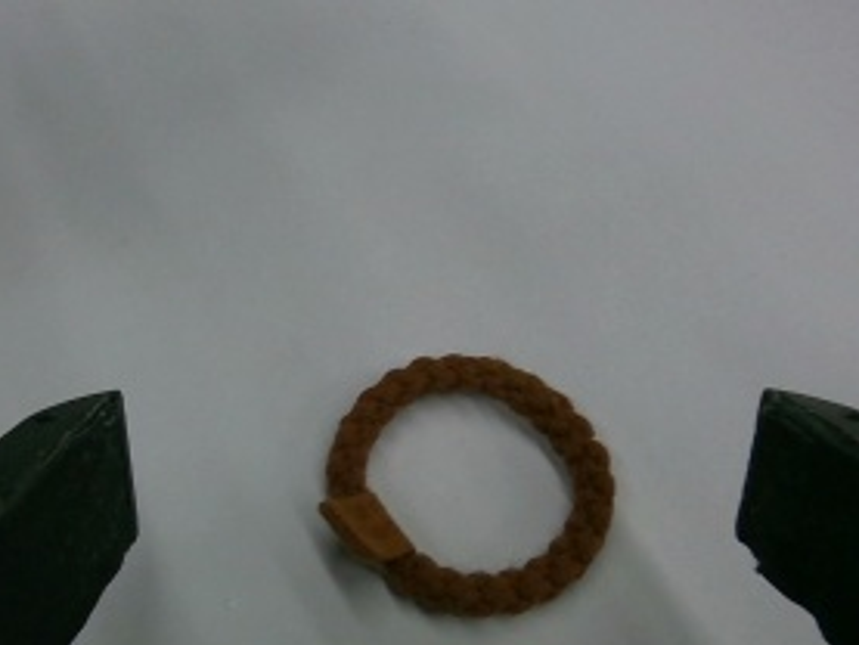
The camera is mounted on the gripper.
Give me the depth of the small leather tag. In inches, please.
around 4.8 in
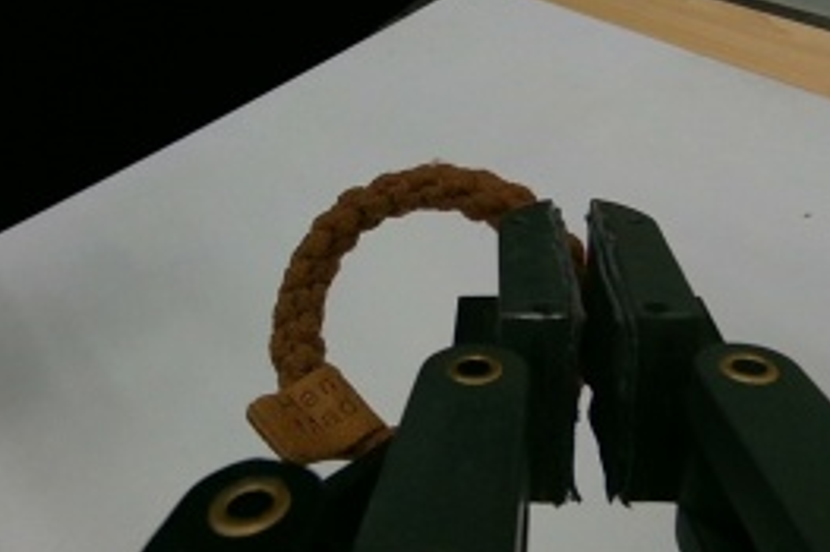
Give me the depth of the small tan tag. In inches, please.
around 3.2 in
